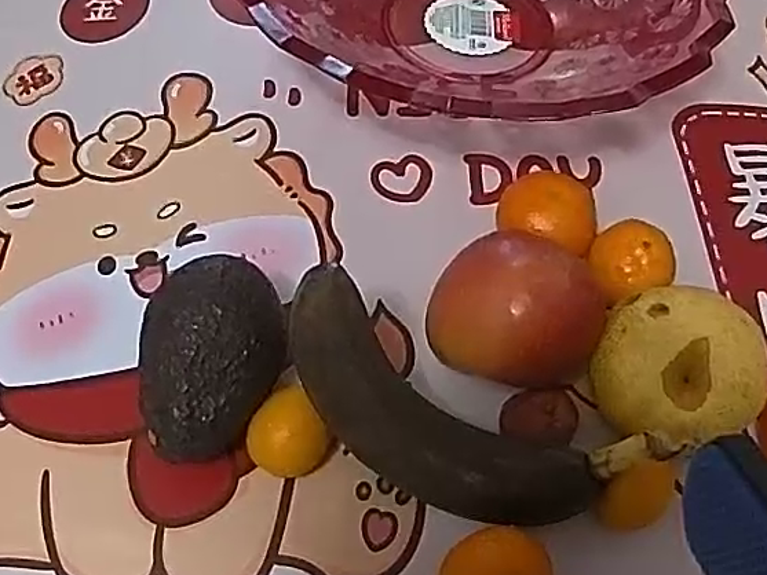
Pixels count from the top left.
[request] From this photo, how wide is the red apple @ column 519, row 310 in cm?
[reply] The red apple @ column 519, row 310 is approximately 6 cm in width.
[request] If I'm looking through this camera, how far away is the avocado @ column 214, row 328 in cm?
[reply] The avocado @ column 214, row 328 appears at a camera distance of 31 cm.
